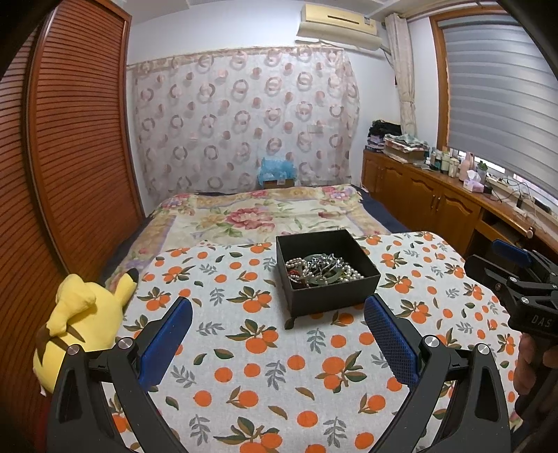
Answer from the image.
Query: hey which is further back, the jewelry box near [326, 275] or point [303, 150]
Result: point [303, 150]
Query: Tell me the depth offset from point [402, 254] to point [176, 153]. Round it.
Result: ~146 cm
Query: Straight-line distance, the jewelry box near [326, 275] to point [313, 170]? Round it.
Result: ~200 cm
